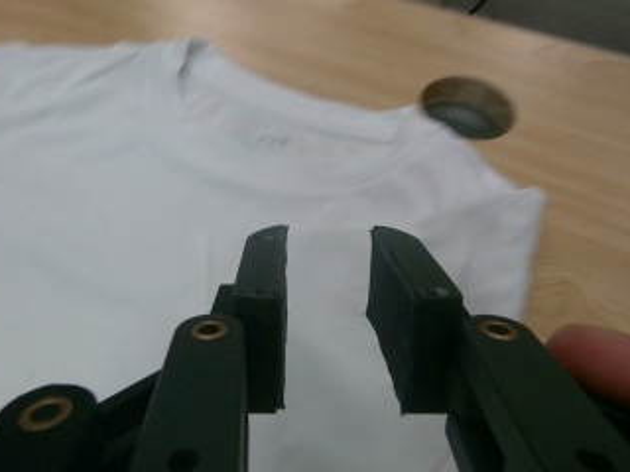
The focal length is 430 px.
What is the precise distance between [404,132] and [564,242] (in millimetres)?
88

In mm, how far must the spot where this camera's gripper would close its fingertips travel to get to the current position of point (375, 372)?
63

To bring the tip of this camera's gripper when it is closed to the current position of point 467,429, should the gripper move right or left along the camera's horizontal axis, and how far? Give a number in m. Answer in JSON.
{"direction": "right", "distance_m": 0.021}

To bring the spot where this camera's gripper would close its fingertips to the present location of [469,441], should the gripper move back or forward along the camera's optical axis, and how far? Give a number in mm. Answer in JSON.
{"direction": "back", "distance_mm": 44}

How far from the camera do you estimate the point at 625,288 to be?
178mm

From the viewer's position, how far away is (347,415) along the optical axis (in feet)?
0.480

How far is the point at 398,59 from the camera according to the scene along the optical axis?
0.254 metres

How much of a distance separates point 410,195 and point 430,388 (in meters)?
0.131

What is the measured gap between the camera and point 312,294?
17.0 centimetres

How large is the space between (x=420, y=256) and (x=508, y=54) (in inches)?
8.95

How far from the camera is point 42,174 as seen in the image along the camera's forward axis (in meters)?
0.198

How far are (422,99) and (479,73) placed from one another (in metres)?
0.041

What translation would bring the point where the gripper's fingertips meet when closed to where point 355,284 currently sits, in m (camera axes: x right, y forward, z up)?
(0.013, 0.061, -0.013)

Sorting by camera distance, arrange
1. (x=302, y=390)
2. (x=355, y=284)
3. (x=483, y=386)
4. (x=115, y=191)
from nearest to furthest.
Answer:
1. (x=483, y=386)
2. (x=302, y=390)
3. (x=355, y=284)
4. (x=115, y=191)

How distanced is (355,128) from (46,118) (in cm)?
16.3

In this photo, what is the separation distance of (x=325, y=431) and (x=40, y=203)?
0.521ft

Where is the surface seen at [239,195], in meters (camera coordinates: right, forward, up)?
(-0.035, 0.196, 0.019)

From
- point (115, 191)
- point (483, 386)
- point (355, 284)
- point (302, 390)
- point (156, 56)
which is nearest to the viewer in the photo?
point (483, 386)

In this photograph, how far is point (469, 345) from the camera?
6.9cm

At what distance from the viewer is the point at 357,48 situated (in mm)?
259

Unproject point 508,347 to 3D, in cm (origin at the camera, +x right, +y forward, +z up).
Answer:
(3.0, 6.7, -1.7)

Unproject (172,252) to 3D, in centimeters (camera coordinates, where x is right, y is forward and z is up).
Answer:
(-6.0, 17.8, -0.7)

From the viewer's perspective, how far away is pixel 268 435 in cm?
14.2

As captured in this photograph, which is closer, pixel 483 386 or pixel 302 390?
pixel 483 386

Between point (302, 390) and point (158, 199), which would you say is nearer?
point (302, 390)

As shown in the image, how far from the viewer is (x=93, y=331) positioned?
0.518ft

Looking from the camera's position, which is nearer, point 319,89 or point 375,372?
point 375,372
